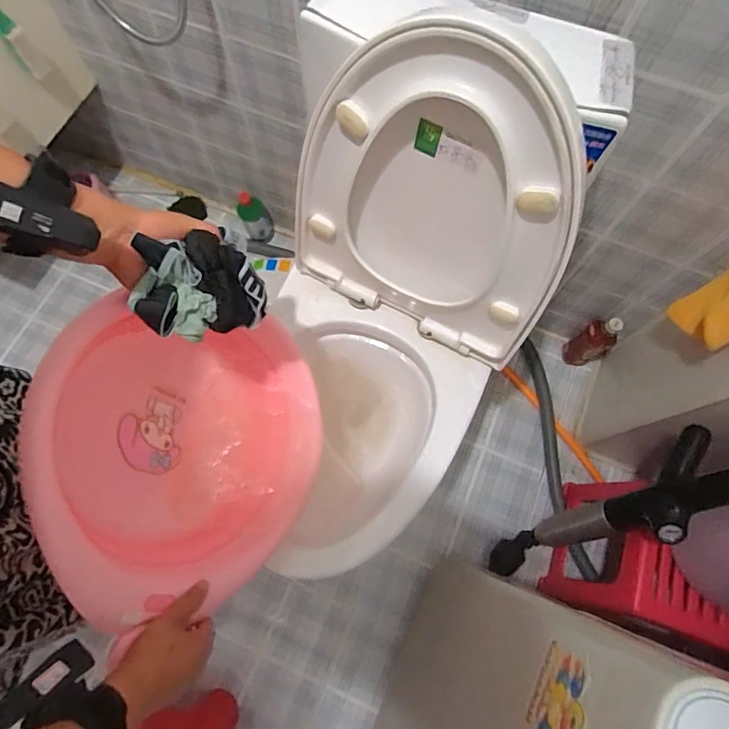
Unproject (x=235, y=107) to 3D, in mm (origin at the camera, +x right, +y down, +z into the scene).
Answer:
(-265, -525, 956)

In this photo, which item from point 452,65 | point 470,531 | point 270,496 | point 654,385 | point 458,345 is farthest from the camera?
point 470,531

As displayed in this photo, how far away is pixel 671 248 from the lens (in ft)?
2.618

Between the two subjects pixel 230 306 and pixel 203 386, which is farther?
pixel 203 386

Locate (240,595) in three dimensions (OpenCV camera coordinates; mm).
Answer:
(-274, 511, 1033)

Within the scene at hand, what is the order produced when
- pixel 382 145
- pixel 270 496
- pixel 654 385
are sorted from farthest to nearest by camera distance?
pixel 654 385 > pixel 270 496 > pixel 382 145

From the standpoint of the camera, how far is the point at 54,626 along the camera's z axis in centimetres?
56.5

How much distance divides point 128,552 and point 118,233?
1.231 ft

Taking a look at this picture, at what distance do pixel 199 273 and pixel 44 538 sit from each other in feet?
0.951

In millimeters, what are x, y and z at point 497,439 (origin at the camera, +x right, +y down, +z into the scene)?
(323, 183, 1140)

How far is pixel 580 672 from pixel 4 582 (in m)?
0.567

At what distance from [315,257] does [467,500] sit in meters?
0.682

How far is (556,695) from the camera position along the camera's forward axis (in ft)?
1.155

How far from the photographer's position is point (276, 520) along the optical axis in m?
0.638

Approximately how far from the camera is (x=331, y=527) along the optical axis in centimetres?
73.2

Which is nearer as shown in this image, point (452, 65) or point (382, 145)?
point (452, 65)

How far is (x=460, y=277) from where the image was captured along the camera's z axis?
2.131ft

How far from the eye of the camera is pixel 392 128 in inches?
20.99

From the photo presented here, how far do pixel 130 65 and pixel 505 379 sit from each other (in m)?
1.094

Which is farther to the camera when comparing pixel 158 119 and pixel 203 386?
pixel 158 119

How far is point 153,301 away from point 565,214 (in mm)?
437

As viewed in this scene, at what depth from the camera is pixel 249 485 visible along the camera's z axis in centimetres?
65.0

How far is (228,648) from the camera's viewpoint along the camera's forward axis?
0.976 m
